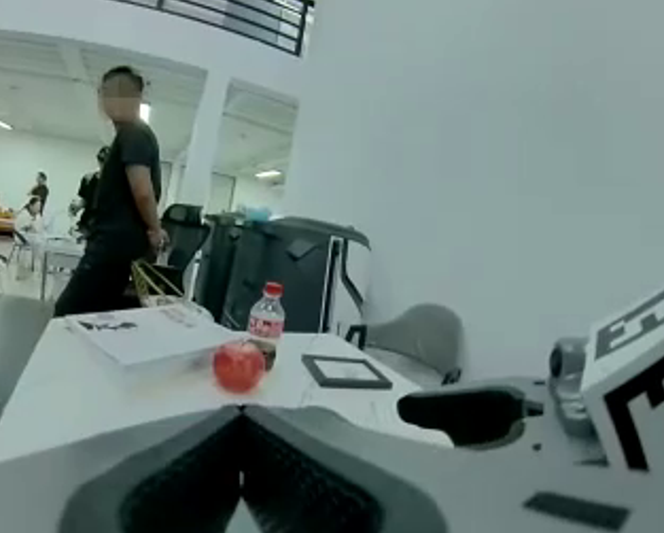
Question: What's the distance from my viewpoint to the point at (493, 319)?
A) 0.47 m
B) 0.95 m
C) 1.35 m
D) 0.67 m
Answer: C) 1.35 m

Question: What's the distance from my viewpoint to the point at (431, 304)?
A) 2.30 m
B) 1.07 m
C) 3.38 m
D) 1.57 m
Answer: D) 1.57 m

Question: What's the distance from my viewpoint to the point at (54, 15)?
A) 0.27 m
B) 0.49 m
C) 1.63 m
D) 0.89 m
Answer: C) 1.63 m

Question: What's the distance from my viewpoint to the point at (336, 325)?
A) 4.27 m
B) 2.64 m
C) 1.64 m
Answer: C) 1.64 m

